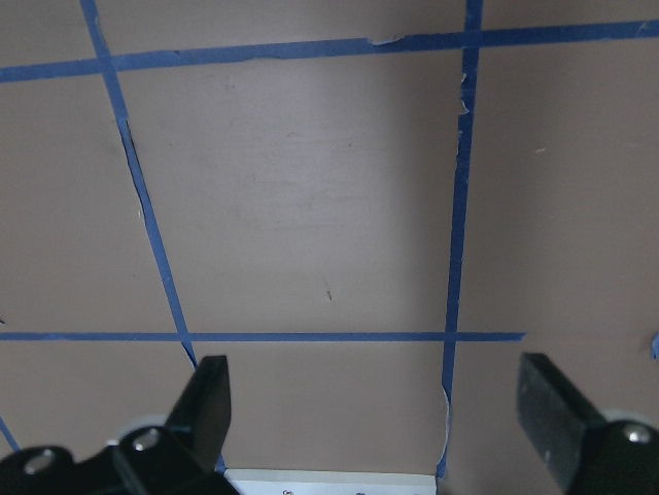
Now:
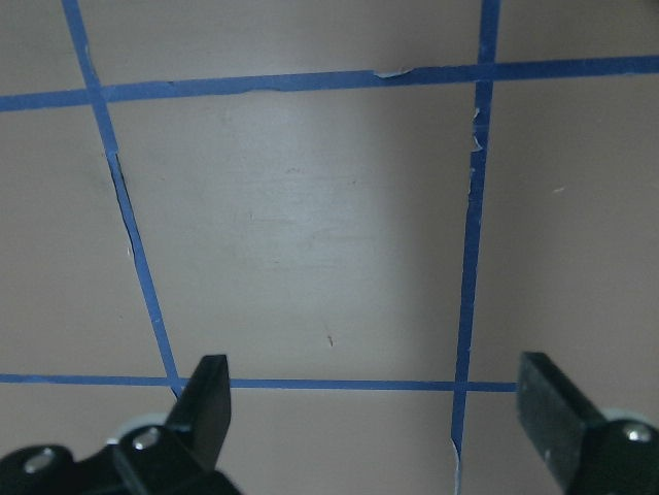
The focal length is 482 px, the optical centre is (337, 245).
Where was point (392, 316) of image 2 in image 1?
[387, 271]
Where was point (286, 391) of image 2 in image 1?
[289, 344]
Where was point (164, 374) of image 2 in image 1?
[174, 330]
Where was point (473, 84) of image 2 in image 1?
[460, 50]
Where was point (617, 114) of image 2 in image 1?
[594, 78]
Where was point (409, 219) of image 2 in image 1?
[401, 179]
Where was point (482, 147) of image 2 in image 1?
[469, 111]
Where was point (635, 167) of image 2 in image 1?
[611, 128]
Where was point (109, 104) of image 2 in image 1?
[119, 73]
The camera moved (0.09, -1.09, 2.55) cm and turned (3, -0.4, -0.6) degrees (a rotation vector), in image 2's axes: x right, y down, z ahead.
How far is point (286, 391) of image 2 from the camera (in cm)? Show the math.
In image 1: (289, 344)
Lens distortion: small
Corrected for the turn = (289, 344) rotated by (-3, 0.4, 0.6) degrees = (291, 370)
Parallax in y = 370 - 391 = -21 px
Pixels from centre = 370 - 245 = 125 px
Depth = (focal length × move down - pixels from centre × move ahead) / parallax = (482 × (-1.09) - 125 × 2.55) / (-21) = (-525.38 - 318.75) / (-21) = -844.13 / (-21) = 40.2 cm
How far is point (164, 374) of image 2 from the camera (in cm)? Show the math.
In image 1: (174, 330)
Lens distortion: small
Corrected for the turn = (174, 330) rotated by (-3, 0.4, 0.6) degrees = (175, 354)
Parallax in y = 354 - 374 = -20 px
Pixels from centre = 354 - 245 = 109 px
Depth = (focal length × move down - pixels from centre × move ahead) / parallax = (482 × (-1.09) - 109 × 2.55) / (-20) = (-525.38 - 277.95) / (-20) = -803.33 / (-20) = 40.2 cm
